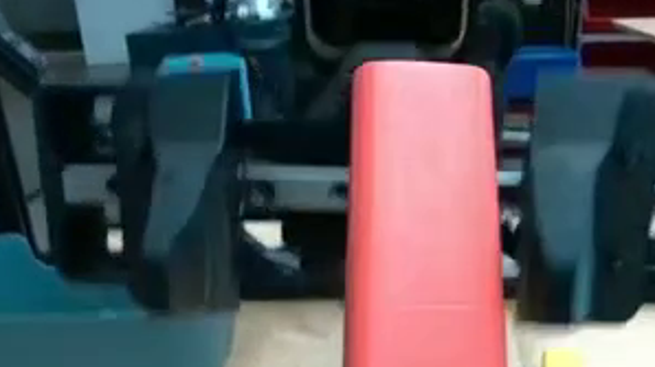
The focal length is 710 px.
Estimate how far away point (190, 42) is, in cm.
239.2
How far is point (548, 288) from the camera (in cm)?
11.4
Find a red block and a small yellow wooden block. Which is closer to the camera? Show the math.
Red block: at (425, 315), depth ≈ 10.7 cm
Small yellow wooden block: at (561, 359), depth ≈ 47.8 cm
Comparison: 10.7 < 47.8
Closer to the camera: red block
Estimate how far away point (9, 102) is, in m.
0.577
